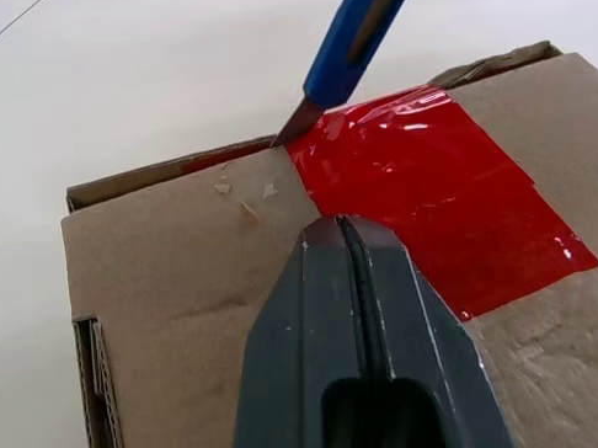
Question: If you stretched a string from the tape @ (444, 188) straight to the spot at pixel (388, 288), how long would it be? Tell me briefly.
Answer: My estimate is 5.1 centimetres.

Question: Give the depth of the box @ (186, 288) relative to the camera. Tell me briefly.
Answer: About 9.9 centimetres.

Question: For this image, determine the depth of the tape @ (444, 188). Tell me briefly.
Answer: Estimated at 11.0 centimetres.

Question: From where this photo was taken, how far away is the cutter @ (369, 5)? Tell me briefly.
Answer: About 9.1 centimetres.

Question: The spot at pixel (388, 288) and the spot at pixel (86, 291): which one is nearer to the camera? Tell me briefly.
Answer: The spot at pixel (388, 288) is nearer.

